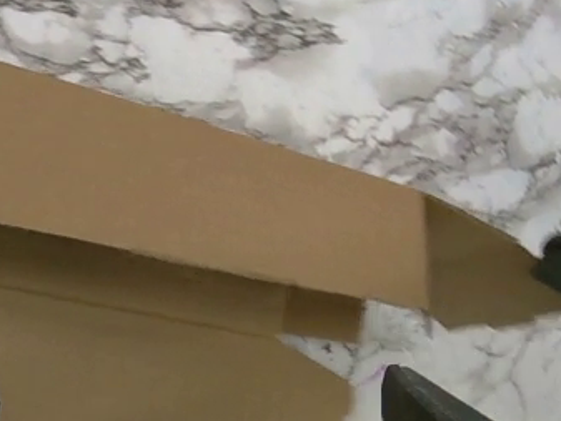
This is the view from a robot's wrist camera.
- how far away is the point at 368,252 from the camera in this shot
[mm] Just the number.
= 268
- The point at 333,195 — depth (mm)? Just the number.
= 266
- State how much farther from the camera the point at 132,24 is than the point at 247,198. [mm] Just the number.
= 95
- How far is the point at 247,198 to the point at 333,195 (mm)? Just the number.
= 37
- I'm checking: the point at 521,255 further than 700 millimetres from the camera? (yes/no)
= No.
- Is the point at 109,167 nearer to the point the photo was taken from than the point at 225,307? (yes/no)
= Yes.
- Estimate the distance that separates the point at 521,255 and the point at 109,167. [mm] Just the number.
= 176
